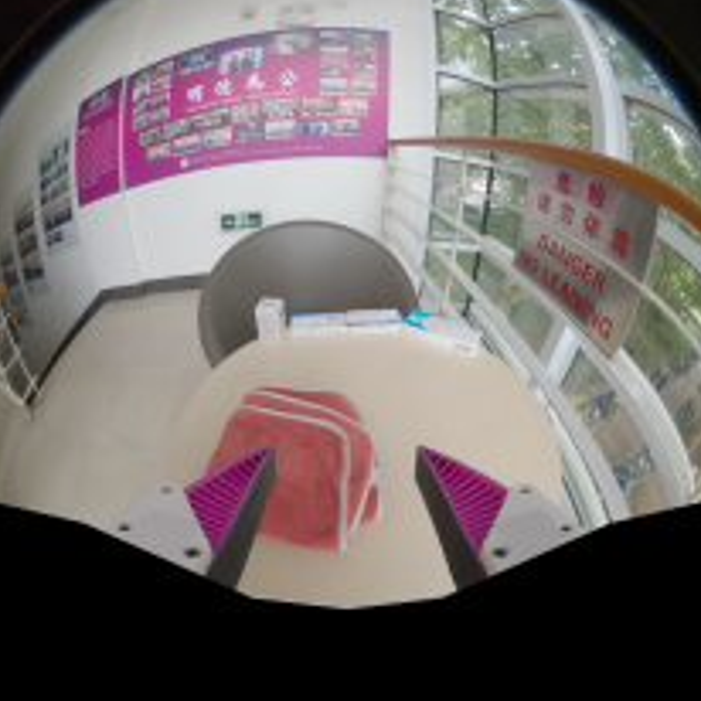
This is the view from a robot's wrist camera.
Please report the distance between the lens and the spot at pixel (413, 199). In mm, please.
1514
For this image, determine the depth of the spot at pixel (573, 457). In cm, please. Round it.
158
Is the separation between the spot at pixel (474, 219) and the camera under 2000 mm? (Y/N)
N
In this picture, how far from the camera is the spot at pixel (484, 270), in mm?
2579
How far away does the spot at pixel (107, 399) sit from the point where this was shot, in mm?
1318
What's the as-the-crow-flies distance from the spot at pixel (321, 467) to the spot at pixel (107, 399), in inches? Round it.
69
